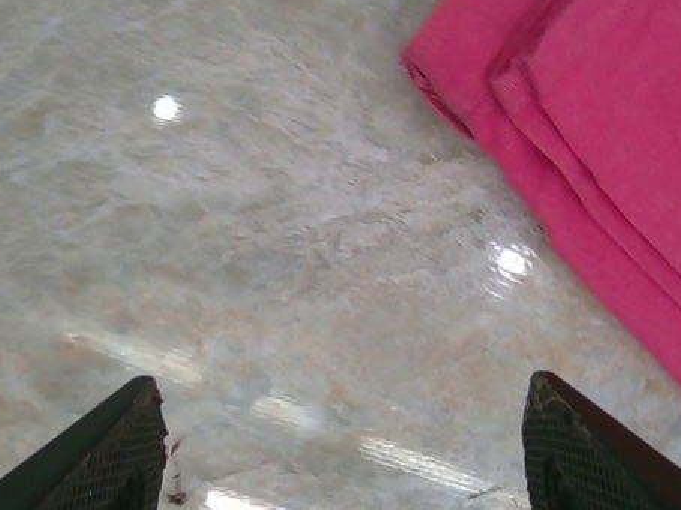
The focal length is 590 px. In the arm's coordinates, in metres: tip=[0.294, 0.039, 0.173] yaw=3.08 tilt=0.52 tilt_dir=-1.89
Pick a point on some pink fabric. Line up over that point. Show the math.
Pink fabric: at (621, 48)
Spot straight below the gripper: (290, 292)
Gap right in the image: about 0.149 m
Gap up in the image: about 0.106 m
Image right, in the arm's axes = (cos(yaw), sin(yaw)) = (cos(3.08), sin(3.08)) = (-0.998, 0.062)
Image up, in the arm's axes = (-sin(yaw), cos(yaw)) = (-0.062, -0.998)
Move = gap right * image right + gap up * image up = 0.149 * (-0.998, 0.062) + 0.106 * (-0.062, -0.998) = (-0.155, -0.097) m
Goal = tip + move = (0.294, 0.039) + (-0.155, -0.097) = (0.139, -0.058) m
Distance to move = sqrt((-0.155)^2 + (-0.097)^2) = 0.183 m
Lined up before moving (within 0.02 m)? 0.183 >= 0.02, so no
